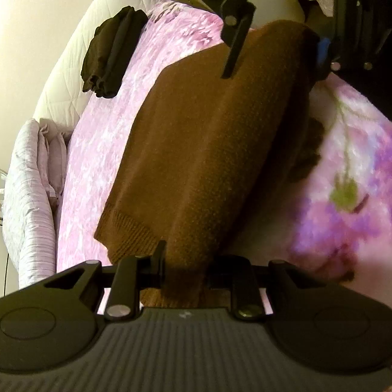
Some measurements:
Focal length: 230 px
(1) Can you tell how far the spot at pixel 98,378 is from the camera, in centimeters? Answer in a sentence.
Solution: It's roughly 3.3cm from the lens.
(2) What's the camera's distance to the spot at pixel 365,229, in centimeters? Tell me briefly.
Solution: Estimated at 10.2cm.
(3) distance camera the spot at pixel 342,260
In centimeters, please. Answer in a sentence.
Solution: It's about 10.9cm away.
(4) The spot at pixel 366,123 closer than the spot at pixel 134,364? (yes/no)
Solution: no
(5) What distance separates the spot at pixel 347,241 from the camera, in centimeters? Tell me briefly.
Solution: Maybe 10.9cm.
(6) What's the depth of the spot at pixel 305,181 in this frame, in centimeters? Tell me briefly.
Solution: Roughly 13.9cm from the viewpoint.
